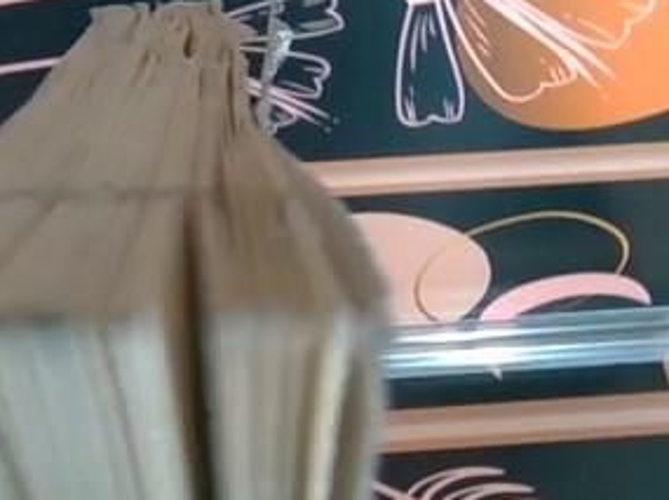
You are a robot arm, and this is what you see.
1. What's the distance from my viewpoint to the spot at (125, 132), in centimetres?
7.2 centimetres
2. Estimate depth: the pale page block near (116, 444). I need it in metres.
0.049 metres
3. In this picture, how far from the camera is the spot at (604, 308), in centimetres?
94.5 centimetres
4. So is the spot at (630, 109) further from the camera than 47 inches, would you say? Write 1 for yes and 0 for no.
0
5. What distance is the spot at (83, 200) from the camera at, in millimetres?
61 millimetres
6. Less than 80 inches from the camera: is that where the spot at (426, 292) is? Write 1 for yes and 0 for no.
1
